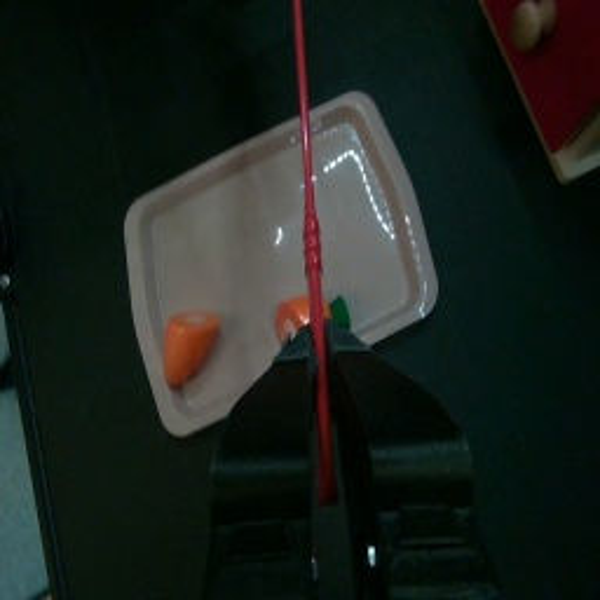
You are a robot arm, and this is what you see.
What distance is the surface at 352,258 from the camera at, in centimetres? 28.5 cm.
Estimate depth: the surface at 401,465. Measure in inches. 2.8 in.
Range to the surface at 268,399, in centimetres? 9.1 cm.
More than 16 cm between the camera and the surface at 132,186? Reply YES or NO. YES.
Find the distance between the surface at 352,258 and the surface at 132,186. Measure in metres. 0.196 m.
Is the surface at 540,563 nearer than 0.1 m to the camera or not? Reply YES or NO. NO.
